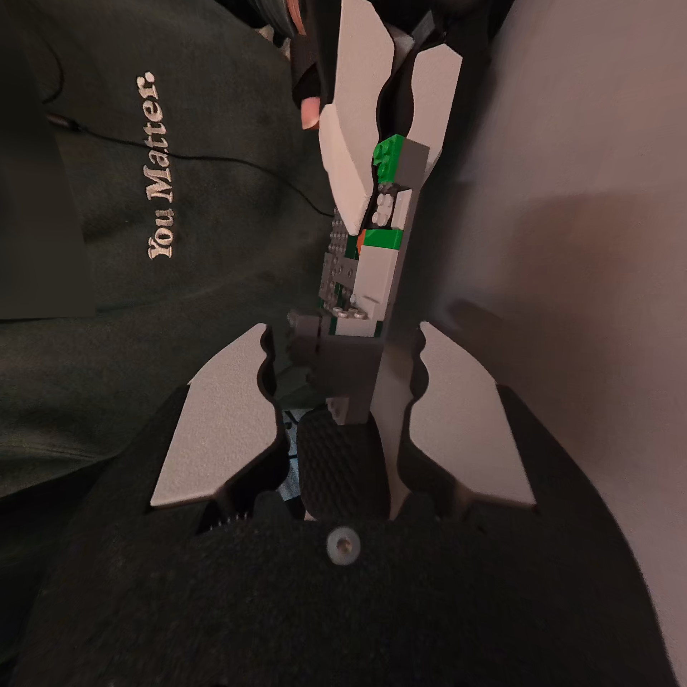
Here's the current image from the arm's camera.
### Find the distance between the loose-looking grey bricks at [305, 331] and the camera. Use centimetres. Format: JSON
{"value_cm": 12.4}

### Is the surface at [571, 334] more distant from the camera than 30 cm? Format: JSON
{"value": false}

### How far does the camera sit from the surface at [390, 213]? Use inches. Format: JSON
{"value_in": 5.0}

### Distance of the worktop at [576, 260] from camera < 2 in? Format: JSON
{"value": false}

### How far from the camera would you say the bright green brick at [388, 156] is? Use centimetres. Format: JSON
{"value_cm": 11.7}

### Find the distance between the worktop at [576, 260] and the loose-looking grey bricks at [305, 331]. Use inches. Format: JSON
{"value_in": 5.0}

